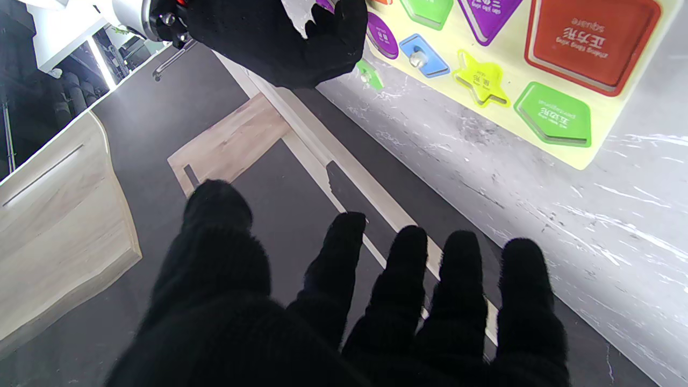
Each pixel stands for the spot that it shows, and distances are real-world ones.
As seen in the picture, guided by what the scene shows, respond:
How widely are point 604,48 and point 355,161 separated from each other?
0.520 meters

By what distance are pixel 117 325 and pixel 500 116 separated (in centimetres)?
87.4

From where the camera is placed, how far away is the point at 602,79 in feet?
0.451

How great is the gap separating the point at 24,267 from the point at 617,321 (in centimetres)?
131.2

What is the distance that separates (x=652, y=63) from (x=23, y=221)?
1.361 metres

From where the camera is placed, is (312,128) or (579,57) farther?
(312,128)

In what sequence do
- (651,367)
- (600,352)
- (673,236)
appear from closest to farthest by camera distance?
(673,236) < (651,367) < (600,352)

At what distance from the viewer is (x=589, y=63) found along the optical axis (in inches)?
5.38

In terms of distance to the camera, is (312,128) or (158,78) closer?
(312,128)

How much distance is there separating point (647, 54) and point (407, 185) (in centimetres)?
46.8

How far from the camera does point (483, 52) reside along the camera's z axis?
0.610ft

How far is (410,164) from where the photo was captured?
1.801 ft

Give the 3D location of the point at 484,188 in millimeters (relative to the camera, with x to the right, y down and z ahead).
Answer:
(168, -1, 357)

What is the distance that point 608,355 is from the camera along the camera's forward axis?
0.394m

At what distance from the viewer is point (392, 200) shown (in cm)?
58.2

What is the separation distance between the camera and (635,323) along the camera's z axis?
0.970 ft

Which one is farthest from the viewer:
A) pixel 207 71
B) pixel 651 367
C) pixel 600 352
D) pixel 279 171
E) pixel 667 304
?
pixel 207 71

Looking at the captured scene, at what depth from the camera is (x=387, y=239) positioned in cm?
55.8

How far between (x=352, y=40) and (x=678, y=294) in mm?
308

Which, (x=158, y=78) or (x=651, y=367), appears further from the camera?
(x=158, y=78)

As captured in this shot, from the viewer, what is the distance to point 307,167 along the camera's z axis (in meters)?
0.673

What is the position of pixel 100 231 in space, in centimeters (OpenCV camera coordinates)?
(-65.4, 11.1, 77.0)

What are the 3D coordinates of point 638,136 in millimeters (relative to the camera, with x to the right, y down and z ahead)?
(147, -27, 145)
